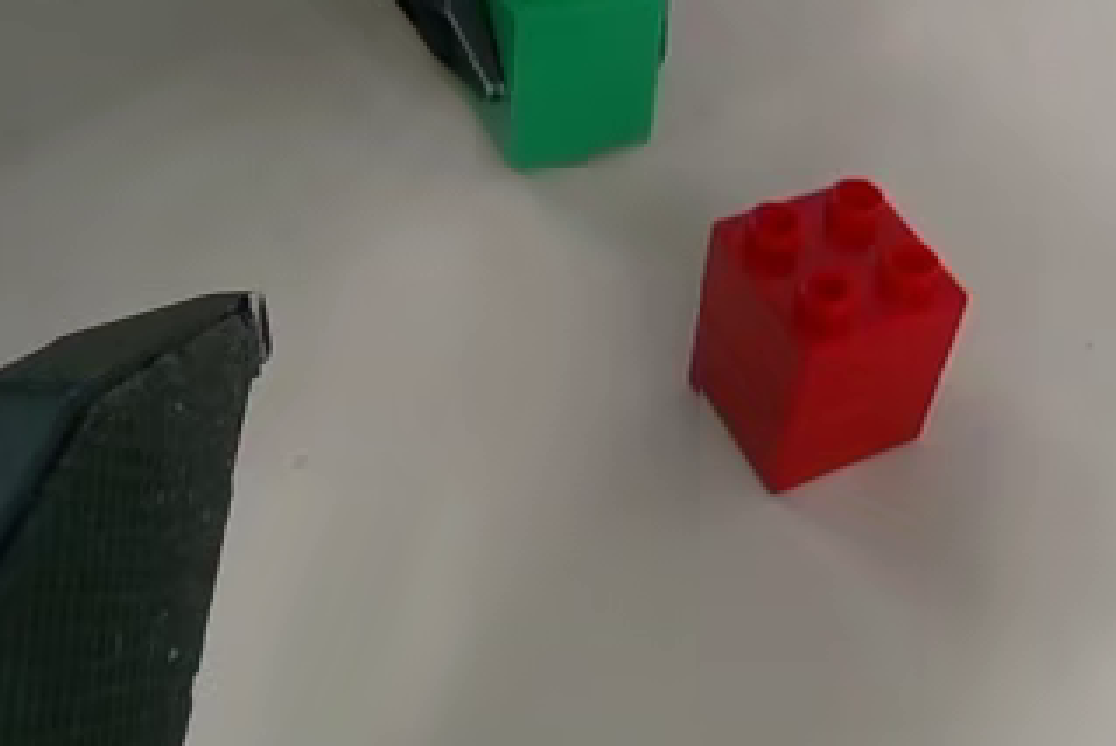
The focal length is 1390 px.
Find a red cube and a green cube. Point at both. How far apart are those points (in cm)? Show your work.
Red cube: at (830, 330), depth ≈ 20.6 cm
Green cube: at (568, 29), depth ≈ 26.5 cm
Difference in the image plane ≈ 6.8 cm
Depth difference = 26.5 − 20.6 = 5.9 cm
Distance = √(difference in the image plane² + depth difference²) = √(6.8² + 5.9²) = 9.0 cm
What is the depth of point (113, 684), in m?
0.075
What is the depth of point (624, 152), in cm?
28.8
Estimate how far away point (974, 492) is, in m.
0.233
